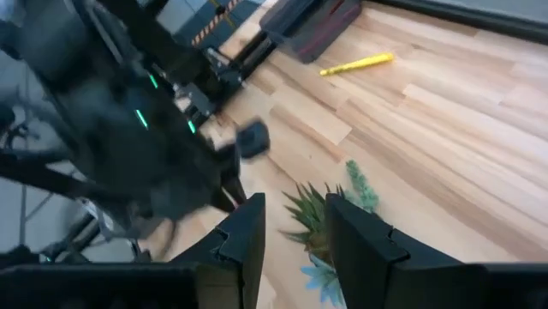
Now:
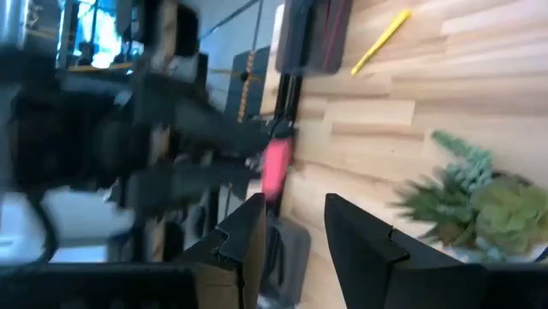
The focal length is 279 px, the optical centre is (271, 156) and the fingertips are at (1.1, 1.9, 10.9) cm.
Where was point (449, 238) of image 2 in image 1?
[314, 244]
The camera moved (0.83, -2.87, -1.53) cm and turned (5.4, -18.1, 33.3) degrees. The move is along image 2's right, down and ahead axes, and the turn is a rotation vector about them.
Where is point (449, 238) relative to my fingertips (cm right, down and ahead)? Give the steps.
Same point in image 1: (314, 244)
Lens distortion: small
Corrected for the turn = (314, 244) rotated by (-5.4, 18.1, -33.3) degrees = (470, 214)
Parallax in y = 214 − 238 = -24 px
Pixels from centre = 214 − 156 = 58 px
Depth = (focal length × move down − pixels from centre × move ahead) / parallax = (279 × (-2.87) − 58 × (-1.53)) / (-24) = (-800.73 − (-88.74)) / (-24) = -711.99 / (-24) = 29.7 cm
Right of the camera ≈ 19.2 cm
Down from the camera ≈ 8.8 cm
From the fingertips = (right, down, depth) − fingertips = (19.2, 8.8, 29.7) − (1.1, 1.9, 10.9) = (18.1, 6.9, 18.8) cm
Would the fingertips close on that exact spot? no
